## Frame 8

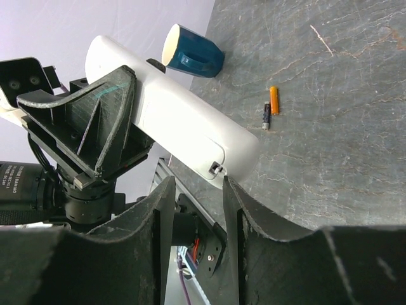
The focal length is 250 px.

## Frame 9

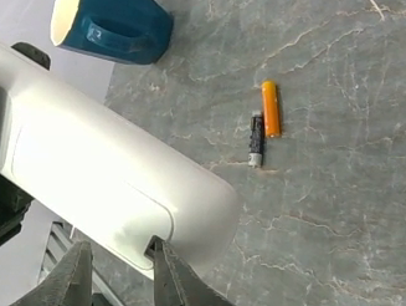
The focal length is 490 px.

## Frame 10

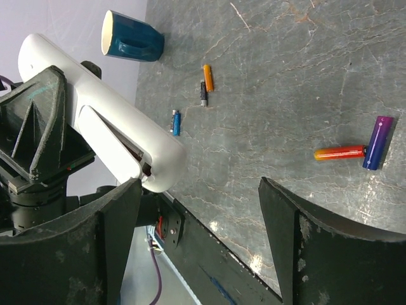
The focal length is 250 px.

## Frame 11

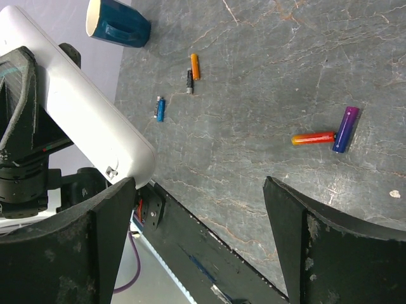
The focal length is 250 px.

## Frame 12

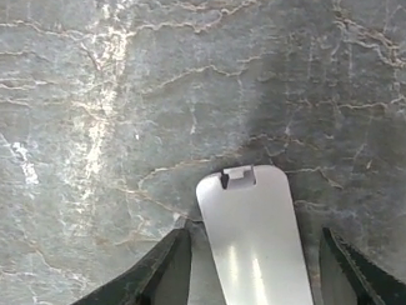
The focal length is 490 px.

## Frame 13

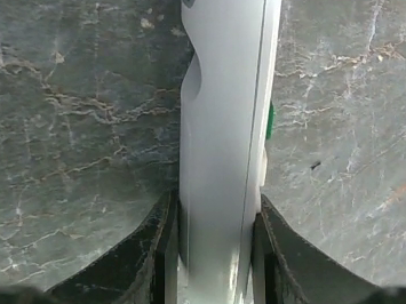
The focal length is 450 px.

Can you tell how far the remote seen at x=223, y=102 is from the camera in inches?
Approximately 4.3 inches.
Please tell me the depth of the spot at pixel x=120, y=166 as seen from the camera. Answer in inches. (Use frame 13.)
Estimated at 5.4 inches.
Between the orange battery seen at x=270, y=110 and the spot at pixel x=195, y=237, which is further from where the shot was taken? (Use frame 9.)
The orange battery seen at x=270, y=110 is more distant.
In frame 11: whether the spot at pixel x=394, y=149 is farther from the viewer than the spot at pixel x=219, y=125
No
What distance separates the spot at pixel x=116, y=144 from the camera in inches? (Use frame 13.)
Maybe 5.2 inches.
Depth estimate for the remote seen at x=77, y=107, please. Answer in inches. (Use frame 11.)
Somewhere near 5.8 inches.
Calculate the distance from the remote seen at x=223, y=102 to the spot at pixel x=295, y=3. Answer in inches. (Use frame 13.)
Estimated: 2.5 inches.
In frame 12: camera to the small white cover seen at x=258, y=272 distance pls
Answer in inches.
The small white cover seen at x=258, y=272 sits about 5.8 inches away.
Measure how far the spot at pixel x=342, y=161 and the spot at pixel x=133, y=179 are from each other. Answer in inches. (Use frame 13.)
Best guess: 4.5 inches.
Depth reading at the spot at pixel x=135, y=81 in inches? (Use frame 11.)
I'd say 22.8 inches.
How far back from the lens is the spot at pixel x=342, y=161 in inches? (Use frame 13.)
Roughly 8.4 inches.
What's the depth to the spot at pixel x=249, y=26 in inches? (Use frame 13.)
Somewhere near 4.0 inches.
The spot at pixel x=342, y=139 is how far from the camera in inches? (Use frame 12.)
The camera is 5.5 inches from the spot at pixel x=342, y=139.
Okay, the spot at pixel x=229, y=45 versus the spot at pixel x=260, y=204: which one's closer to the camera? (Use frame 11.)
the spot at pixel x=260, y=204
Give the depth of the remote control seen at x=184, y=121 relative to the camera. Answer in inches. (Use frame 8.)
Looks like 5.9 inches.
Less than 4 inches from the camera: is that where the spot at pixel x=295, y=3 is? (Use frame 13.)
No
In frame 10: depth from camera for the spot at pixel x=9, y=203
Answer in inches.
The camera is 9.5 inches from the spot at pixel x=9, y=203.
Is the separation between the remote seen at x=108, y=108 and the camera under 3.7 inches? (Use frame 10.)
No
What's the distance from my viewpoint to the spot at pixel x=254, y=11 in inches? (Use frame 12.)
That's 5.3 inches.
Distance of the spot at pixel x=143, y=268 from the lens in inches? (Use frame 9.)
I'd estimate 6.1 inches.
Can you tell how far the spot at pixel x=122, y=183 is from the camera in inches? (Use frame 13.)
Its depth is about 5.5 inches.
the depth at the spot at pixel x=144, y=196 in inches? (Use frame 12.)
6.0 inches or so.
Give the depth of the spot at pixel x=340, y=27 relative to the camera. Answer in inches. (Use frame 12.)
The camera is 5.2 inches from the spot at pixel x=340, y=27.
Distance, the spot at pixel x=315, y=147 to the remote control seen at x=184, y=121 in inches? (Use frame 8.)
Looks like 8.1 inches.
